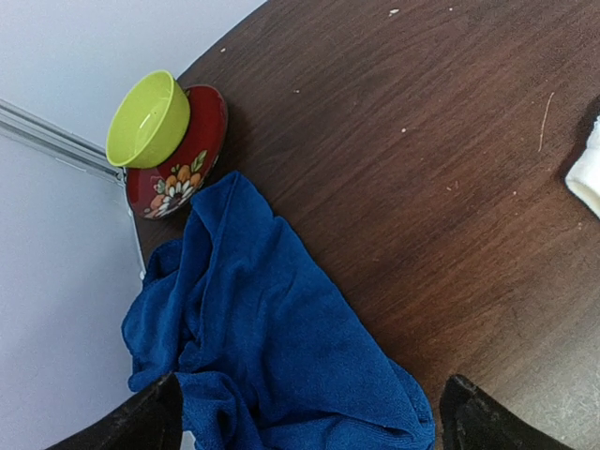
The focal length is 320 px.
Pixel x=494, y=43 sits 7.7in from the camera.
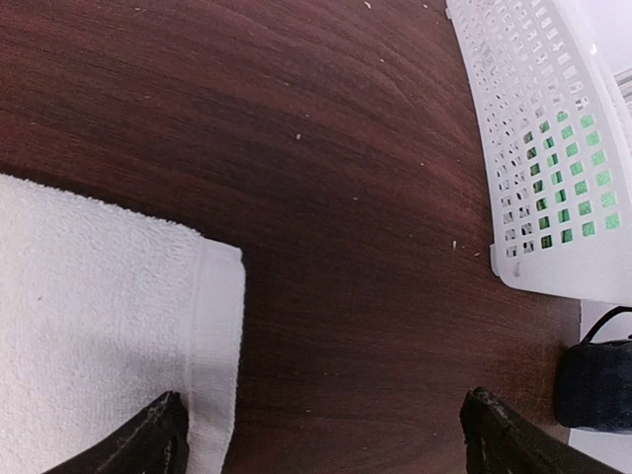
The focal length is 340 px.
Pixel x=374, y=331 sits 5.6in from the camera.
